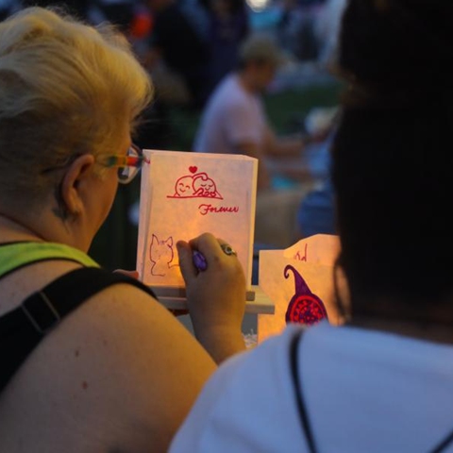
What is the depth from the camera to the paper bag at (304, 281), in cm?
166.3
